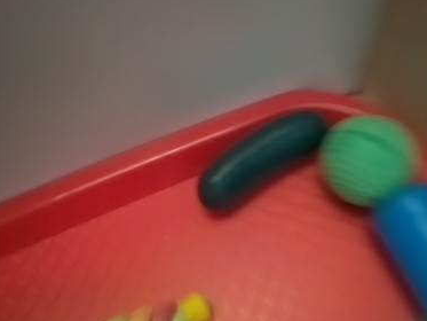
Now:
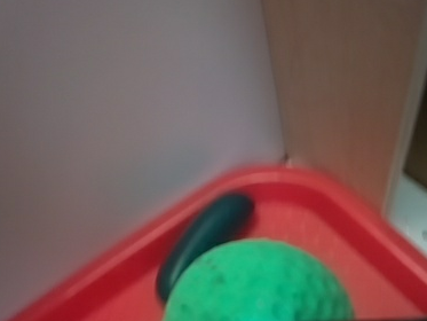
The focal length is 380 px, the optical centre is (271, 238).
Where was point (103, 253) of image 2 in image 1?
[140, 148]
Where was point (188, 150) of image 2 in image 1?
[263, 55]
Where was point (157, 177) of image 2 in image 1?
[221, 76]
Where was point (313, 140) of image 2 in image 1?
[402, 82]
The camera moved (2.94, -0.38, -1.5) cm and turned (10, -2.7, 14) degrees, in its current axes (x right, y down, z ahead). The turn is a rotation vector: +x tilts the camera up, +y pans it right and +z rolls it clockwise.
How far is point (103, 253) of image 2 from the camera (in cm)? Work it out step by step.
Same point in image 1: (140, 148)
Lens distortion: small
Without the rotation = (140, 148) rotated by (-10, 2.7, -14) degrees = (153, 247)
Disparity in x = 153 - 103 = 50 px
Pixels from centre = 153 - 271 = -118 px
Depth = (focal length · move right - pixels from centre · move ahead) / disparity = (380 · 2.94 - (-118) · (-1.5)) / 50 = (1117.2 - 177) / 50 = 940.2 / 50 = 18.8 cm
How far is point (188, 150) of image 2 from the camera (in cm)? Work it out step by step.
Same point in image 1: (263, 55)
Lens distortion: small
Without the rotation = (263, 55) rotated by (-10, 2.7, -14) degrees = (247, 135)
Disparity in x = 247 - 188 = 59 px
Pixels from centre = 247 - 271 = -24 px
Depth = (focal length · move right - pixels from centre · move ahead) / disparity = (380 · 2.94 - (-24) · (-1.5)) / 59 = (1117.2 - 36) / 59 = 1081.2 / 59 = 18.3 cm
